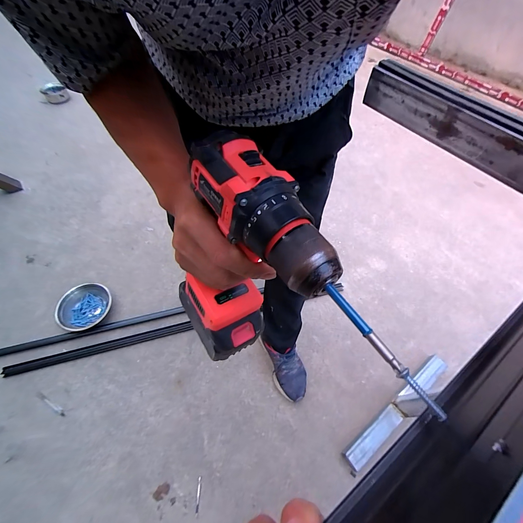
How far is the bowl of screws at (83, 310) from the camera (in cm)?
102.6
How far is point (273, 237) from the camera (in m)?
0.22
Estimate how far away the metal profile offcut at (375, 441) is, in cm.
83.6
